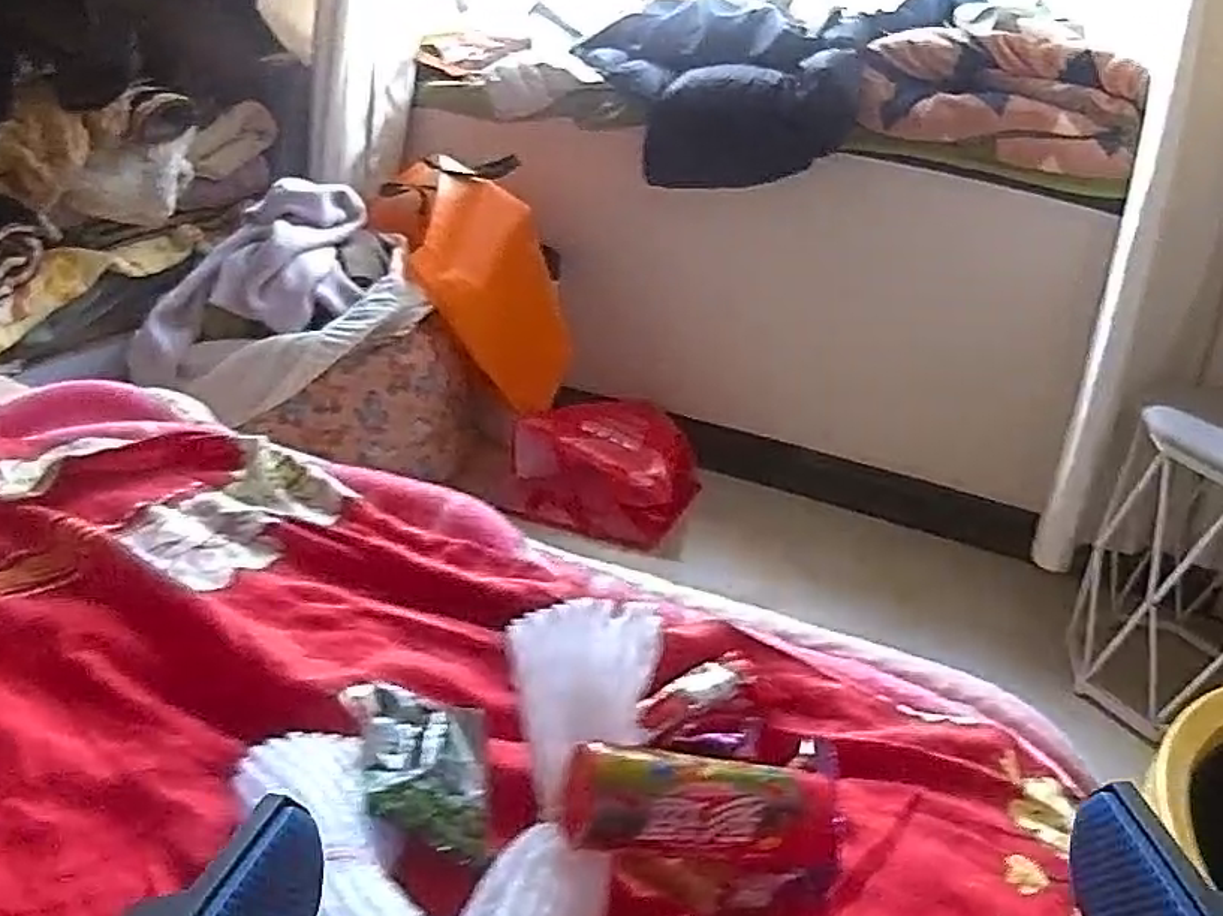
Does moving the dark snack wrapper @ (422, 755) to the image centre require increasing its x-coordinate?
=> yes
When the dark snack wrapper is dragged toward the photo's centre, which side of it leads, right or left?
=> right
